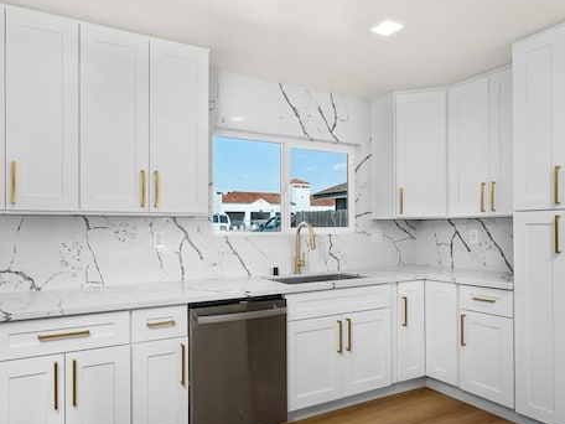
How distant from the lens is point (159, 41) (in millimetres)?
2581

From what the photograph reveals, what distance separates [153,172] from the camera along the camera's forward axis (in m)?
2.52

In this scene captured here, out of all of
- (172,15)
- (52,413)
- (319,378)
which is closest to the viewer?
(52,413)

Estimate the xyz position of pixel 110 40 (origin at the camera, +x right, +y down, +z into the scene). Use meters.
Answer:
(-1.00, -0.99, 2.43)

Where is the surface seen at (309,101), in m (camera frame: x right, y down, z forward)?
(0.22, -0.94, 3.60)

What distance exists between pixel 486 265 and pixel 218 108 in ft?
8.26

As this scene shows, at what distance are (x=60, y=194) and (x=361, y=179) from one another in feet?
8.34

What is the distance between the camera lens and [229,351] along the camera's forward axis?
2.40 m

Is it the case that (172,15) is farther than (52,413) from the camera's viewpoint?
Yes

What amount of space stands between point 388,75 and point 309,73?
61 centimetres

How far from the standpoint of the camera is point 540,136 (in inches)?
103

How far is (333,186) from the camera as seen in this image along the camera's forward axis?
3807 mm

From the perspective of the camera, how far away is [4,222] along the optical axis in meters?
2.42

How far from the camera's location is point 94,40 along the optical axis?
239 cm

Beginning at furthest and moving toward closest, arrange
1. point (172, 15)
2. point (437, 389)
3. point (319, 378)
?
point (437, 389) → point (319, 378) → point (172, 15)

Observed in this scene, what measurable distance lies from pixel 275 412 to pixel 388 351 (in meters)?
1.05

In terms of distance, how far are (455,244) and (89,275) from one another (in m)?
3.00

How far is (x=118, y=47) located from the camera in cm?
246

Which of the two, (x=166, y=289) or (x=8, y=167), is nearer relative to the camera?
(x=8, y=167)

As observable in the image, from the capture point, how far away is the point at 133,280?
9.08 feet

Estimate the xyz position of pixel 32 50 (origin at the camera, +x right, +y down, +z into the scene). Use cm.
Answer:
(-133, -86, 222)

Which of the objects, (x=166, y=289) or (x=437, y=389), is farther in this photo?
(x=437, y=389)

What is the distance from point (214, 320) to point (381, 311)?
1363 millimetres
